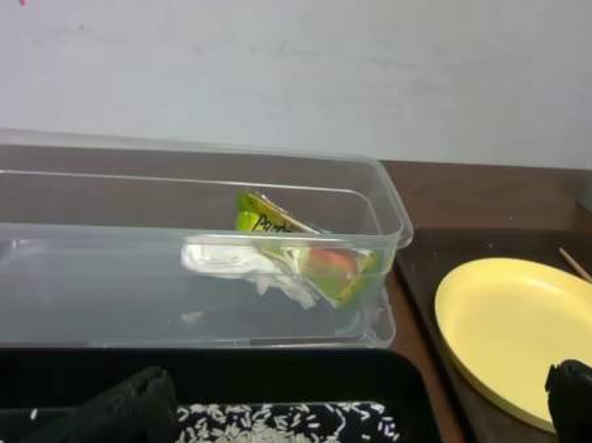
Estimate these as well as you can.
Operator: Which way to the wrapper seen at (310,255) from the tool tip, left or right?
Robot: Left.
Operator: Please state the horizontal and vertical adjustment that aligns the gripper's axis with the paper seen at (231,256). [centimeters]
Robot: Left: 7.6 cm, down: 5.3 cm.
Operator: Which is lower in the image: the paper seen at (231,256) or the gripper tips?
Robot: The gripper tips.
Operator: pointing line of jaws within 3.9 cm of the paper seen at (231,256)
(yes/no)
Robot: No.
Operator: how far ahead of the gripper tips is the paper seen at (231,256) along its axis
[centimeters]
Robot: Approx. 15.5 cm.
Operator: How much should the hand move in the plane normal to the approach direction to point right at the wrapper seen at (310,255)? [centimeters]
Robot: Left: 3.0 cm, down: 5.7 cm.
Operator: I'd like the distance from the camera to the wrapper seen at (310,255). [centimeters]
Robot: Approx. 26.9 cm.
